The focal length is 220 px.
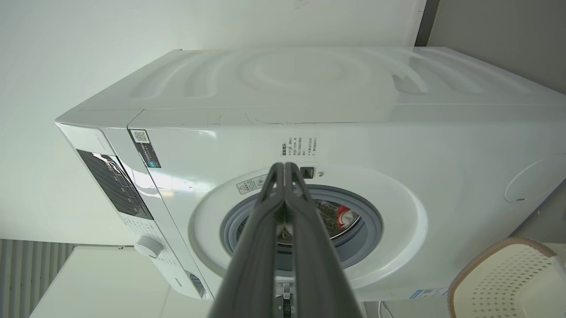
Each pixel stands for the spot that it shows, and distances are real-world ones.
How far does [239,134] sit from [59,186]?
4.569 feet

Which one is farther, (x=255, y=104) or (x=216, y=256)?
(x=216, y=256)

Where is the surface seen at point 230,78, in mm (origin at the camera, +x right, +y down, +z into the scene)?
(-99, -151, 424)

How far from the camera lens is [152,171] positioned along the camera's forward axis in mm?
329

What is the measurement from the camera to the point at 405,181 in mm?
337

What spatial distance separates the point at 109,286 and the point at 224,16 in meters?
1.455

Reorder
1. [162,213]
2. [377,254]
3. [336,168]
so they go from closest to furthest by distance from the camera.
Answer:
[336,168] < [162,213] < [377,254]

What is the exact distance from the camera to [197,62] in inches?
20.50

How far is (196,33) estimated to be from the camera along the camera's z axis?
0.725 meters

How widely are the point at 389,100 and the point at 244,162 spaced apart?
24.0 centimetres

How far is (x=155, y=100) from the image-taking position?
34.1cm

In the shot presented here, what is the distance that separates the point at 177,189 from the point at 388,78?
1.422 feet

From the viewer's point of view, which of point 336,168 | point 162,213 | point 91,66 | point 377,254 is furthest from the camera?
point 91,66

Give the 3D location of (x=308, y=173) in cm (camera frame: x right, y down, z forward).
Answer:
(4.4, 2.7, 35.4)

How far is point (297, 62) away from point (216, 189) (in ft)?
1.174

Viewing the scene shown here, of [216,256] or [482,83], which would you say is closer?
[482,83]

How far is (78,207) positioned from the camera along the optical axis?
3.913 ft

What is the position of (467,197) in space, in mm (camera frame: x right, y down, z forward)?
(320, 70, 364)

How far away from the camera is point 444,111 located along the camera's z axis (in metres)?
0.302

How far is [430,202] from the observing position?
368 millimetres

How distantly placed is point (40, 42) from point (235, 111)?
94.3cm

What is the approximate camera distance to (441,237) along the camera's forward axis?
0.436 metres
